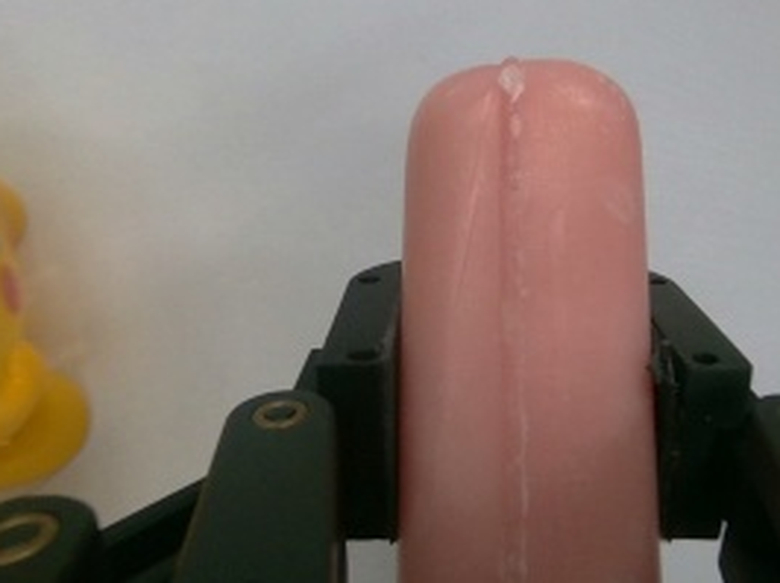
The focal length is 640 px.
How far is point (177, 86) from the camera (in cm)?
19.2
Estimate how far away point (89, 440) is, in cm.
15.9
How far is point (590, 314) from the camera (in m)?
0.077
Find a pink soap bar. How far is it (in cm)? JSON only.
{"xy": [529, 440], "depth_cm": 7.4}
